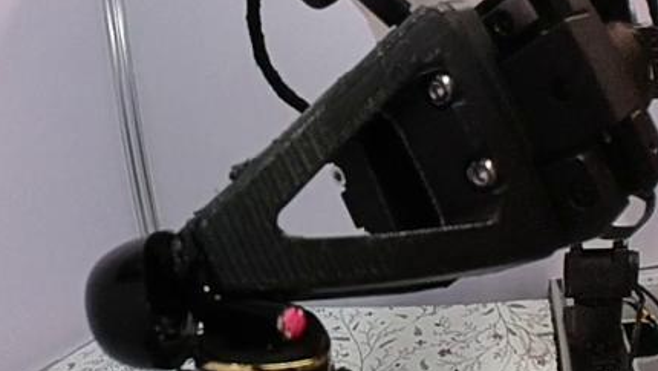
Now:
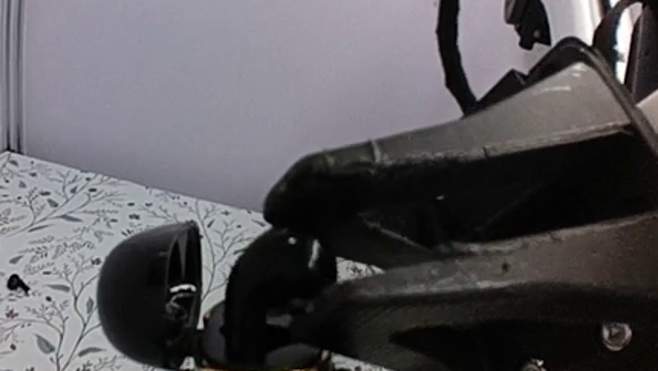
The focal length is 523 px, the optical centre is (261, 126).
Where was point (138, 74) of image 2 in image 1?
hidden
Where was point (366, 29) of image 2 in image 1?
hidden
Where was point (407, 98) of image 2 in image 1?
hidden
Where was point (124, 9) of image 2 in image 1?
[238, 152]
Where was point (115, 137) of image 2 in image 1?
hidden
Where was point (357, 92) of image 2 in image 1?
hidden
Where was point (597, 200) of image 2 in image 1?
moved
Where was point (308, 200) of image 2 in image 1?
moved
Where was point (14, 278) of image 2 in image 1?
out of view
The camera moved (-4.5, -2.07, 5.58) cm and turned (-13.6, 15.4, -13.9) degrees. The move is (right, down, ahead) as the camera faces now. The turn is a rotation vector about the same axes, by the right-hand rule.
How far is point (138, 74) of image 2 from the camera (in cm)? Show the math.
Same point in image 1: hidden, so can't triangulate
Depth by eye ~ 83.0 cm
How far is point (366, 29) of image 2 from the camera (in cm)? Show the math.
Same point in image 1: hidden, so can't triangulate
Depth by eye ~ 72.9 cm
